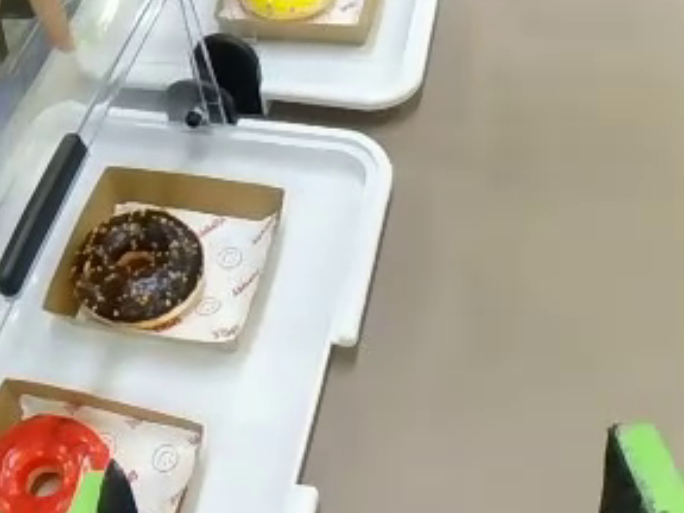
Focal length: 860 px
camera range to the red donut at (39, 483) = 18.8 in
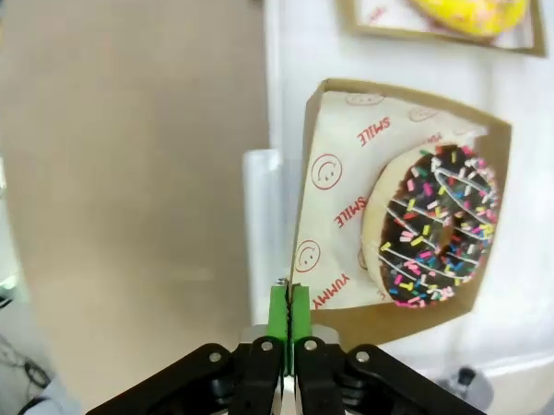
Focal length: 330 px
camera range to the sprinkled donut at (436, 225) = 6.9 in
